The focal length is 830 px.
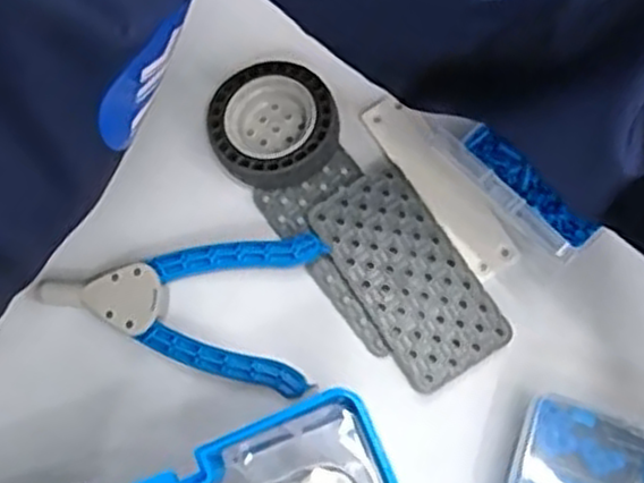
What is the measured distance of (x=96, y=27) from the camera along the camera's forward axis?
0.233 meters

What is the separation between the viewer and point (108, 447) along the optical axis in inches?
14.84

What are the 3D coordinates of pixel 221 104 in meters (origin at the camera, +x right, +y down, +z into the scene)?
(-0.047, -0.065, 0.394)

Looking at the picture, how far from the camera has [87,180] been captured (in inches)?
11.28

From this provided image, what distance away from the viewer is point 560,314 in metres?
0.375

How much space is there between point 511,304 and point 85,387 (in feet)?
0.650

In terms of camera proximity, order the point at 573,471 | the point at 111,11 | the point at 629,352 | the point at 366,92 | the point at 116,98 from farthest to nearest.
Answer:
the point at 366,92 > the point at 629,352 > the point at 573,471 > the point at 116,98 > the point at 111,11

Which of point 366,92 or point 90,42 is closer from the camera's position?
point 90,42

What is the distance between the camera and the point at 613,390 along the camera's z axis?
1.194 feet

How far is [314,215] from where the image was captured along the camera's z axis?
0.388m

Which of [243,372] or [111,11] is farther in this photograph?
[243,372]

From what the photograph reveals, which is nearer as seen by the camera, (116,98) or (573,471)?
(116,98)

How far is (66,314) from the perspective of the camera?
390 millimetres

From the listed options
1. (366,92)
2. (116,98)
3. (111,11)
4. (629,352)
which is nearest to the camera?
(111,11)

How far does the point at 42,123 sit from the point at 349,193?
0.171 m

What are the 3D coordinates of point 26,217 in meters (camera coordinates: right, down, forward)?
(-0.097, -0.008, 0.277)

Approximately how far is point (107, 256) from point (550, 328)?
0.212 metres

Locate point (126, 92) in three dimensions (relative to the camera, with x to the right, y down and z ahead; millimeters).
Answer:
(-62, -47, 266)

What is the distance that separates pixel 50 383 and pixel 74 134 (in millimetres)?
160

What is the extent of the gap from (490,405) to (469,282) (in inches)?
2.20

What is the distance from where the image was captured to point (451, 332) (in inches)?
14.63

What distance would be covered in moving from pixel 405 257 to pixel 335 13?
0.126 metres

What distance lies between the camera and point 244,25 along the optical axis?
0.416 meters
